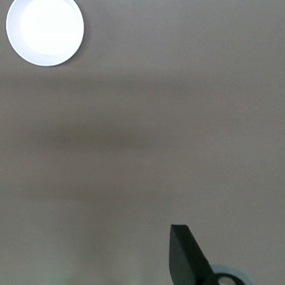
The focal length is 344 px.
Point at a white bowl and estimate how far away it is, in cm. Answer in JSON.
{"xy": [46, 27], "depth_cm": 56.7}
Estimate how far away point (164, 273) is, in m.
0.688
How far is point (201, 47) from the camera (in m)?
0.564
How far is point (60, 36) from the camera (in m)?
0.569
